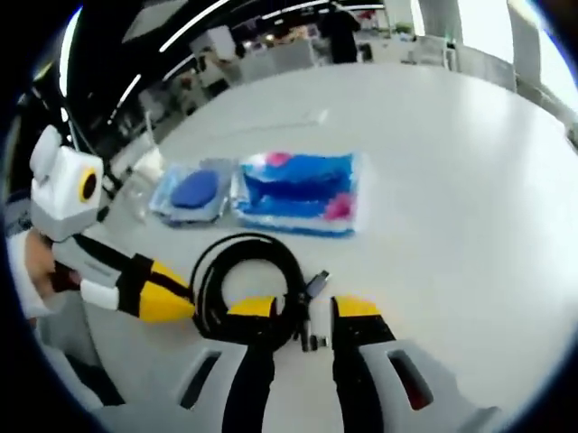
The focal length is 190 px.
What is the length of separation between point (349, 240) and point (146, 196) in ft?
1.177

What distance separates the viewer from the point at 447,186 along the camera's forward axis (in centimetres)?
16.1

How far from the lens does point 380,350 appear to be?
1.96 inches

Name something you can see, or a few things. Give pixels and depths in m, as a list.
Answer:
- small metal plug (317, 284): 0.136 m

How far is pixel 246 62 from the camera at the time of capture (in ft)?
2.684

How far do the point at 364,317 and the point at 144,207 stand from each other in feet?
1.247

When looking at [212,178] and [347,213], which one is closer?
[347,213]

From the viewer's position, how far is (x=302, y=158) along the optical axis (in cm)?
23.5

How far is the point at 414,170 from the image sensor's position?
18.6 cm

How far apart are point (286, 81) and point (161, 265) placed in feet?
2.310

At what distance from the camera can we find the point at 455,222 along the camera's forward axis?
0.445 ft

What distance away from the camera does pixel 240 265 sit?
172mm

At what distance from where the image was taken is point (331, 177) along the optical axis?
173mm

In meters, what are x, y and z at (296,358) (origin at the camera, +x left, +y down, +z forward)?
(0.002, 0.108, 0.109)

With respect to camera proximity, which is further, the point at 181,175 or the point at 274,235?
the point at 181,175

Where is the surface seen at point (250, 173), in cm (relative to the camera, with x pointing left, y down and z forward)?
(5.5, -4.2, 20.7)

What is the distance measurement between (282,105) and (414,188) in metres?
0.373

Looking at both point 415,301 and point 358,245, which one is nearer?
point 415,301
